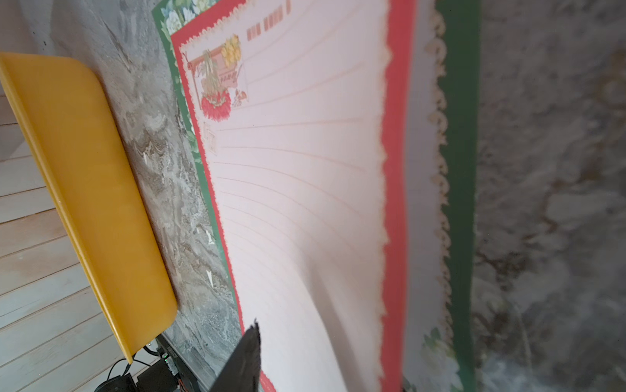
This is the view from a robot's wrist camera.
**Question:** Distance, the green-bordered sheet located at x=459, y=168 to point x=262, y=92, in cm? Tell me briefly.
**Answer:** Around 7.9 cm, point to point.

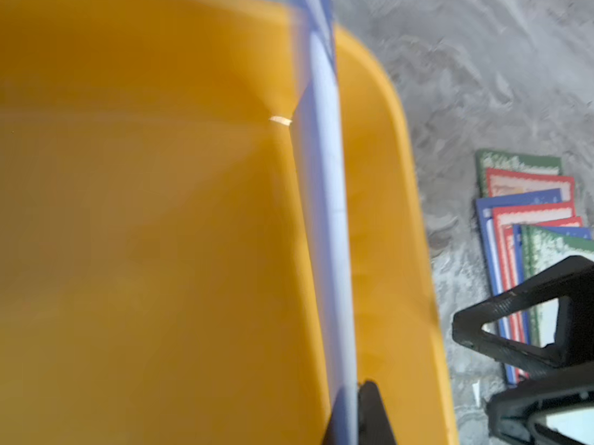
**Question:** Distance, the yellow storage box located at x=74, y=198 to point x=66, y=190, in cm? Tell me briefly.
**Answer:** Around 0.4 cm, point to point.

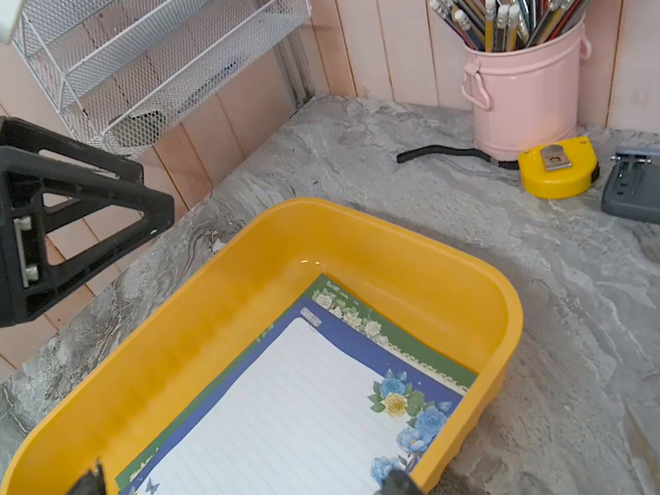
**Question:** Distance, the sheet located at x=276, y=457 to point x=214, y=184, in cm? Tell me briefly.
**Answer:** Around 45.4 cm, point to point.

